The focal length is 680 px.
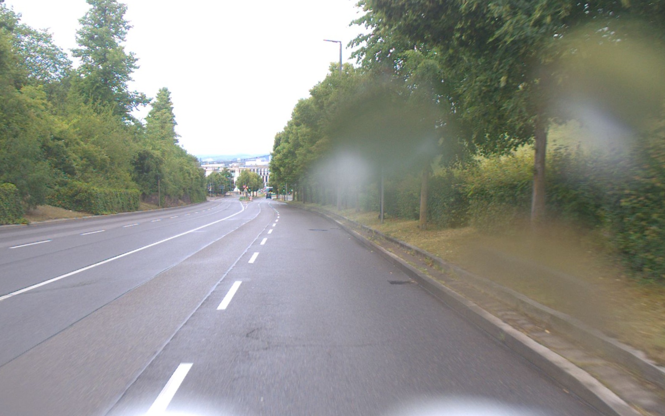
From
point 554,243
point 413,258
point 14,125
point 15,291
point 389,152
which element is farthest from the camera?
point 14,125

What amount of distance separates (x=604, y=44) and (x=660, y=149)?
22.3ft

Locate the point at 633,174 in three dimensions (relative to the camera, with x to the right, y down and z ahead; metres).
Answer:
(3.71, -0.39, 8.55)

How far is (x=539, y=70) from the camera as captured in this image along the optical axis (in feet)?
30.8

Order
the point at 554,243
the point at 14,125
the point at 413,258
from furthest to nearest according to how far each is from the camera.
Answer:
1. the point at 14,125
2. the point at 413,258
3. the point at 554,243

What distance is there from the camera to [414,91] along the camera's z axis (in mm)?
18203

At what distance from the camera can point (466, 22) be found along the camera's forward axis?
31.6ft

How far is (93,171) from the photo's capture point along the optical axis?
4101cm

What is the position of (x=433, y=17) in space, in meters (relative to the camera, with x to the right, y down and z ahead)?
(1.51, -2.72, 10.27)

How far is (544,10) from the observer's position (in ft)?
28.5

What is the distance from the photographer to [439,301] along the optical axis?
1014 centimetres

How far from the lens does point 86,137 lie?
43.6 metres

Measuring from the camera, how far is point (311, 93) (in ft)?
157

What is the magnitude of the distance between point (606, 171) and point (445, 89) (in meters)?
9.21

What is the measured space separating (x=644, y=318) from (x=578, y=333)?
605mm

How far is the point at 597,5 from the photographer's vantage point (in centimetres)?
869

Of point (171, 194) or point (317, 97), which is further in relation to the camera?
point (171, 194)

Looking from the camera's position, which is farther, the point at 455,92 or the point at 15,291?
the point at 455,92

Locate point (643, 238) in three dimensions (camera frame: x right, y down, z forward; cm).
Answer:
(384, 35, 857)

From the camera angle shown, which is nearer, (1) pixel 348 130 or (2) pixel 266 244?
(2) pixel 266 244

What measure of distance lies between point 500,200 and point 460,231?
4019mm

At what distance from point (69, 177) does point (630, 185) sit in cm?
3458

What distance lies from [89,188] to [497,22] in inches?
1297
